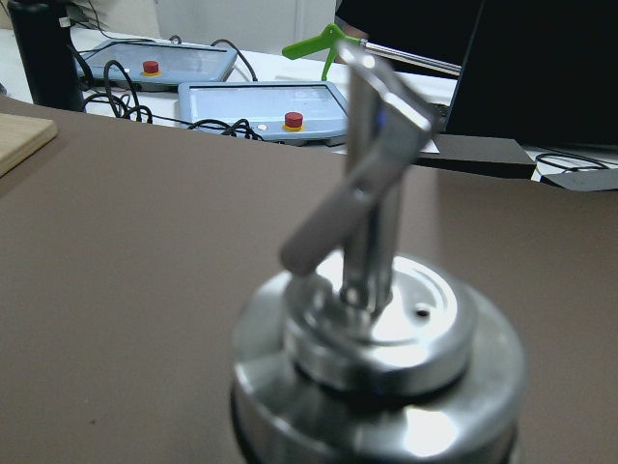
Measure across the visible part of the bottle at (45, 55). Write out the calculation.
Actual size ≈ 7.2 cm
Endpoints: (22, 61), (74, 48)
Size in the image = √((74 − 22)² + (61 − 48)²) = 54 px
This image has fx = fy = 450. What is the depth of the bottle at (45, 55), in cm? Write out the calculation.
Distance = focal length × actual size / size in the image = 450 × 7.2 / 54 = 60.0 cm
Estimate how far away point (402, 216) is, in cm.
40.7
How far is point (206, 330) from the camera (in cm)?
28.3
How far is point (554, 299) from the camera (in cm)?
33.6
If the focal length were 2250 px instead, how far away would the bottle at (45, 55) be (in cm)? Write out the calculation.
Distance = focal length × actual size / size in the image = 2250 × 7.2 / 54 = 300.0 cm
